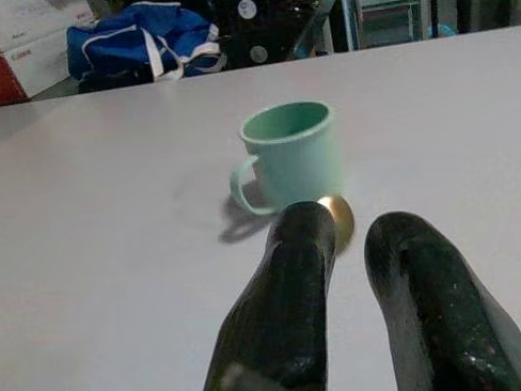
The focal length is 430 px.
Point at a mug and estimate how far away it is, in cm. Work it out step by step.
Location: (293, 156)
Endpoints: (246, 161), (336, 151)
Size in pixels = √((336 − 246)² + (161 − 151)²) = 91 px
Actual size ≈ 7.6 cm
Distance from the camera = focal length × actual size / size in pixels = 430 × 7.6 / 91 = 35.9 cm
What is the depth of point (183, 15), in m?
0.973
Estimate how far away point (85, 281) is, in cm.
34.8
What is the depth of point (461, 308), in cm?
6.4
